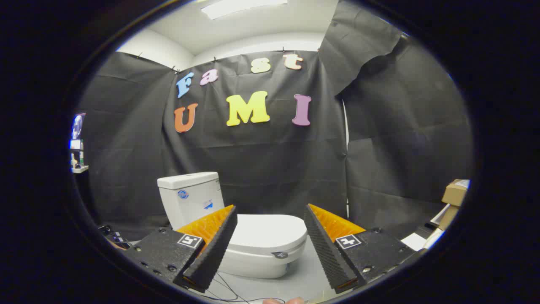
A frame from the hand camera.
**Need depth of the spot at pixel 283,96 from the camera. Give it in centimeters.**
About 109.4 centimeters.

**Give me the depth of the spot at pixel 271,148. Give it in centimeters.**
Roughly 116.1 centimeters from the viewpoint.

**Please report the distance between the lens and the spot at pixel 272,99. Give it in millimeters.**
It's roughly 1103 millimeters from the lens.

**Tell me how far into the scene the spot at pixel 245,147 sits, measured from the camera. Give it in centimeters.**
117.8 centimeters or so.

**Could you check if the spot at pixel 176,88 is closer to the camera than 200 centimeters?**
yes

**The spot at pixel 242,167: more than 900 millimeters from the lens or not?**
yes

